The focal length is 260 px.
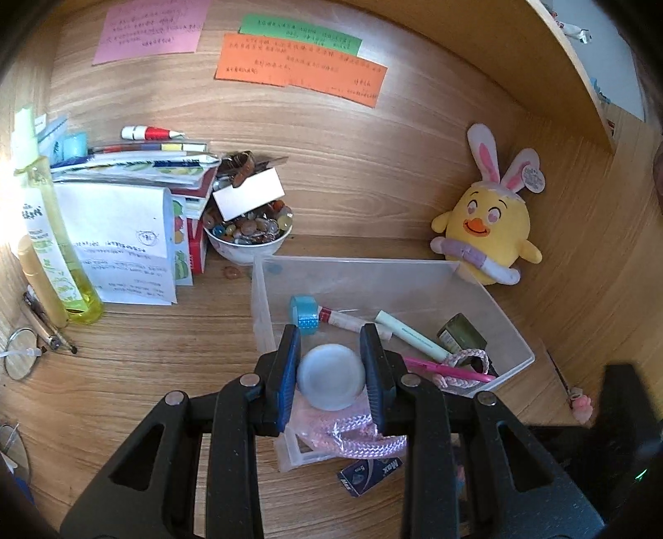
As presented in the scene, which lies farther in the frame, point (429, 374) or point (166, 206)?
point (429, 374)

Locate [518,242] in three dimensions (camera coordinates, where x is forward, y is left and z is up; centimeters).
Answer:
(32.7, -29.5, 4.3)

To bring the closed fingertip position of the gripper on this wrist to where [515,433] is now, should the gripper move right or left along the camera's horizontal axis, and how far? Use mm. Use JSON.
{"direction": "right", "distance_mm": 51}

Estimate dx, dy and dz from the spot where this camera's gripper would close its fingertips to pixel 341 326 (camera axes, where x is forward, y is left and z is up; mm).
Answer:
(126, -10, -23)

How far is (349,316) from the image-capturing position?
26.0 centimetres

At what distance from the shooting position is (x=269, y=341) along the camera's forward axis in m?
0.15

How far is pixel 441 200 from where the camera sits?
43.1 centimetres

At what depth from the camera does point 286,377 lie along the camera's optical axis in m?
0.08

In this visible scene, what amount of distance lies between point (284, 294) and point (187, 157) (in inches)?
6.09

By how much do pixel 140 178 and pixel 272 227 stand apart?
156 millimetres

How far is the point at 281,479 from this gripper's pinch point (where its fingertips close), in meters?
0.12

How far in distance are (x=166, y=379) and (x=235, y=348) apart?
7.3 centimetres

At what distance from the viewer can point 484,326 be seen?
26.3 centimetres

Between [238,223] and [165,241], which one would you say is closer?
[165,241]

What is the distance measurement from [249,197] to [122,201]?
0.448ft

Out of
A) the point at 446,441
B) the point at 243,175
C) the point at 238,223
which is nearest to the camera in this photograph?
the point at 446,441

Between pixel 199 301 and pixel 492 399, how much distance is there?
10.37 inches

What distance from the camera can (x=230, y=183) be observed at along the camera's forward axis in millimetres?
239

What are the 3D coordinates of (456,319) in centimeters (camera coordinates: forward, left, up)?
(26.5, -14.1, -5.7)

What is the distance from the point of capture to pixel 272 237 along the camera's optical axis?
271mm

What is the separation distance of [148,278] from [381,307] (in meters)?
0.25

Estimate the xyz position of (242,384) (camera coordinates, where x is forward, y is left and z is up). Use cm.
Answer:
(7.3, 2.9, -3.7)

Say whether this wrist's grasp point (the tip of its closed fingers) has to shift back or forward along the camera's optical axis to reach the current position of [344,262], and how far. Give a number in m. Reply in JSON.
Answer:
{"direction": "forward", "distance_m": 0.104}

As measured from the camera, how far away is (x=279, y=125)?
0.28m

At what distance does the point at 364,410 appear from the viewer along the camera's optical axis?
0.349 ft

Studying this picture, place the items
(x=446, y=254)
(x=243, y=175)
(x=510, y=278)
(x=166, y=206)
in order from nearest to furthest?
(x=166, y=206) → (x=243, y=175) → (x=510, y=278) → (x=446, y=254)

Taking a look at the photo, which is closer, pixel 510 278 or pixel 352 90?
pixel 352 90
